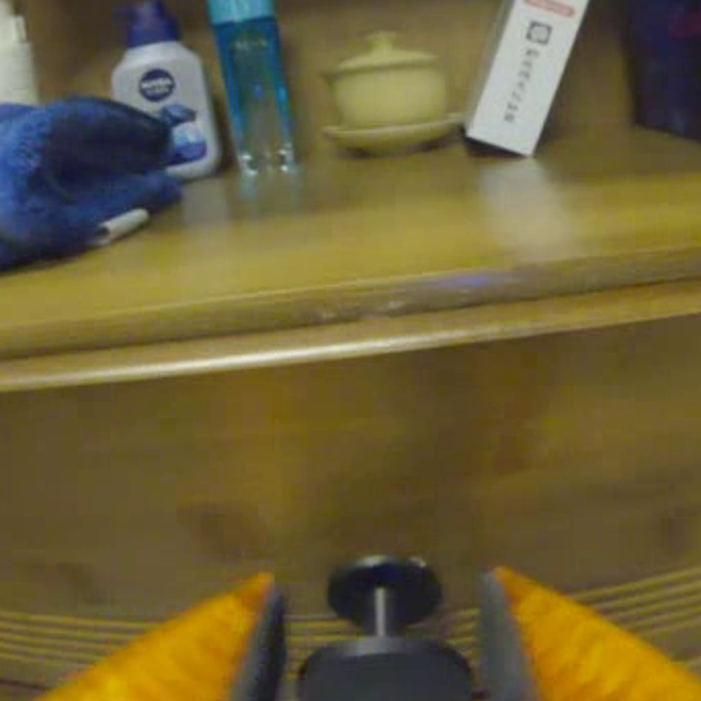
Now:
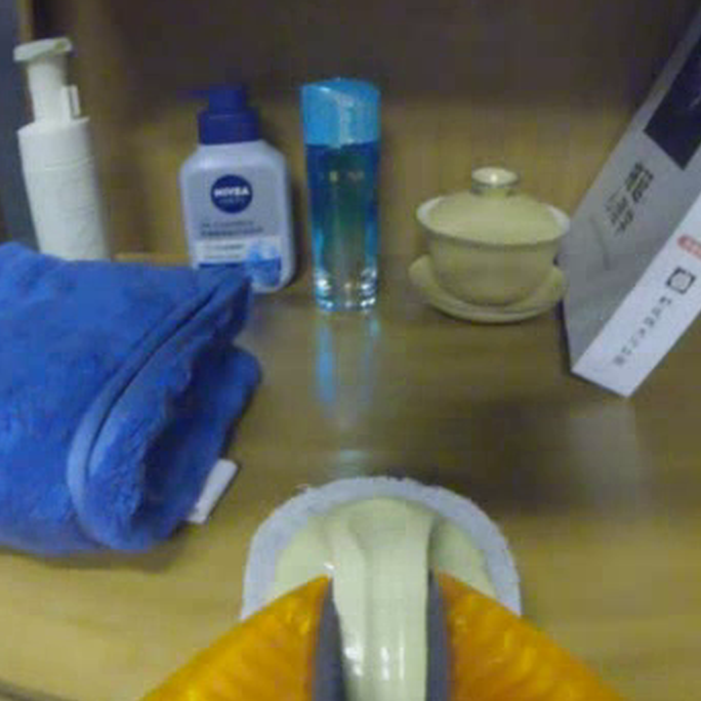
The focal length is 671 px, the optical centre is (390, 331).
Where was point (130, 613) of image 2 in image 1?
[28, 286]
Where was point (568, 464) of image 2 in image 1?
[475, 177]
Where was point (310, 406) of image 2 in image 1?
[230, 197]
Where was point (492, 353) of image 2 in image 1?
[402, 158]
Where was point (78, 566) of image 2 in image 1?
out of view
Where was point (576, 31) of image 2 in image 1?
out of view
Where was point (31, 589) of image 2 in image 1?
out of view
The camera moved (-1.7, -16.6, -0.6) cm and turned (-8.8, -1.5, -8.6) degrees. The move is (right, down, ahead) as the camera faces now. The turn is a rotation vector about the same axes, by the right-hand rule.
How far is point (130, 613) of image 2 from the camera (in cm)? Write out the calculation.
In image 1: (28, 286)
Lens distortion: too large to triangulate
Depth ≈ 18.9 cm
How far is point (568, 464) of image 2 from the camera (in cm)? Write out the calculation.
In image 1: (475, 177)
Lens distortion: too large to triangulate
Depth ≈ 25.6 cm
